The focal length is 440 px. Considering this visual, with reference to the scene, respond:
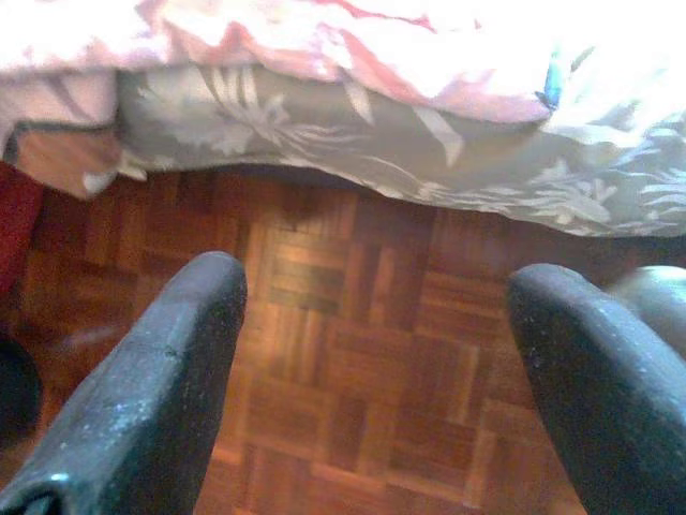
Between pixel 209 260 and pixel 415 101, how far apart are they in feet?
0.76

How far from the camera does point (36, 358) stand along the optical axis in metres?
0.94

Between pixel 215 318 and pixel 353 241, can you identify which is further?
pixel 353 241

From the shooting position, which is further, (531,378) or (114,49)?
(114,49)

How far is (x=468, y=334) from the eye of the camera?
0.72 meters

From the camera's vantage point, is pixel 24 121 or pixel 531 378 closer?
pixel 531 378

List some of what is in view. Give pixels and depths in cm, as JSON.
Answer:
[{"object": "parquet floor", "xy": [354, 353], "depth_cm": 77.0}]

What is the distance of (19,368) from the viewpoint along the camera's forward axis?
33.29 inches

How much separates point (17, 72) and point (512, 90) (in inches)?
14.35

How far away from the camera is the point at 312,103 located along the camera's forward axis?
13.18 inches

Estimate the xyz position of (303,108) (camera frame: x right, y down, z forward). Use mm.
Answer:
(-32, -119, 344)

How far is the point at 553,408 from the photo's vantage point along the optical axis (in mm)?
81

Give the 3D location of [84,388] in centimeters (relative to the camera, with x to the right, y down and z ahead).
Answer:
(-3.5, 1.8, 5.8)

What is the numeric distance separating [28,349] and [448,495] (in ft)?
3.04

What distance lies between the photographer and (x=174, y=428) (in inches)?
2.31

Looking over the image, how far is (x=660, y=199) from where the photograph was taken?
1.190 ft

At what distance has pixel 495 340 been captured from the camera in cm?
71.5
